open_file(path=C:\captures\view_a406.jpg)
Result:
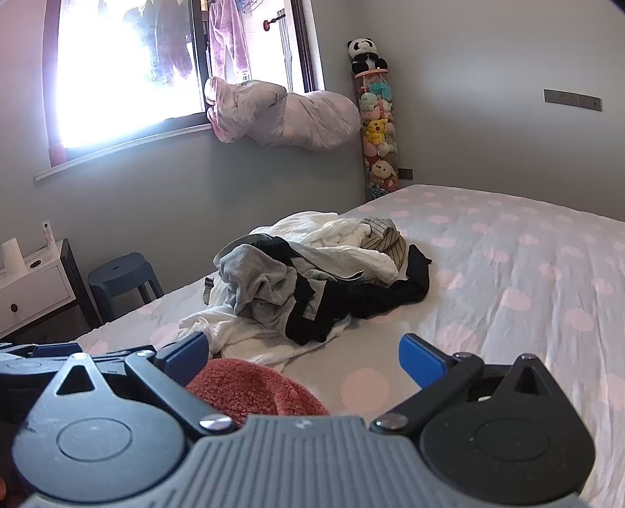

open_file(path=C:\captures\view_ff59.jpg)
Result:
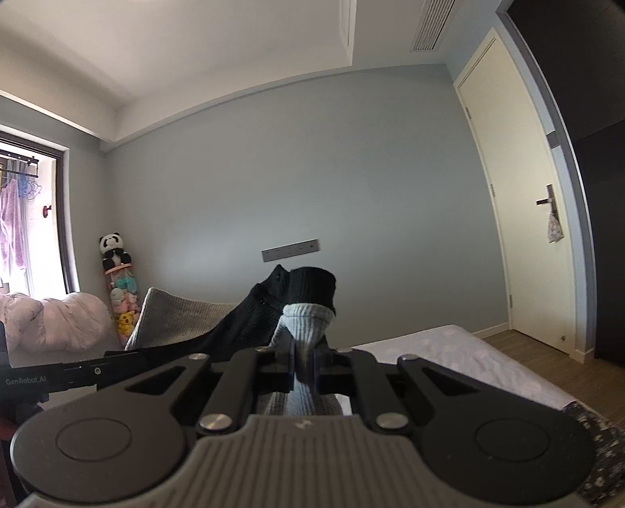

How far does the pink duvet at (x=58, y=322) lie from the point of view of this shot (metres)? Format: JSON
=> {"estimate_m": 1.39}
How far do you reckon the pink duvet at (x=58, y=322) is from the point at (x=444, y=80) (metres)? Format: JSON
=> {"estimate_m": 3.43}
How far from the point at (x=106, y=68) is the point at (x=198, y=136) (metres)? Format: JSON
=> {"estimate_m": 1.04}
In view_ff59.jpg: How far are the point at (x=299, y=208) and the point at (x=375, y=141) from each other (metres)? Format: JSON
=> {"estimate_m": 0.78}
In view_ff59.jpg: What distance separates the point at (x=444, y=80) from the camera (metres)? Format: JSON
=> {"estimate_m": 2.04}
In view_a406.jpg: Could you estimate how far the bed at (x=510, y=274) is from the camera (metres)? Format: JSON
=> {"estimate_m": 0.54}
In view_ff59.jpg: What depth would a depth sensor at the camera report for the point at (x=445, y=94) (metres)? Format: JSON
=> {"estimate_m": 2.04}
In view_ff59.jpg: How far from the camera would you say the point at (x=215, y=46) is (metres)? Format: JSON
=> {"estimate_m": 1.82}
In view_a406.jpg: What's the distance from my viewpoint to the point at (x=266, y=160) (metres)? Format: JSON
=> {"estimate_m": 1.63}
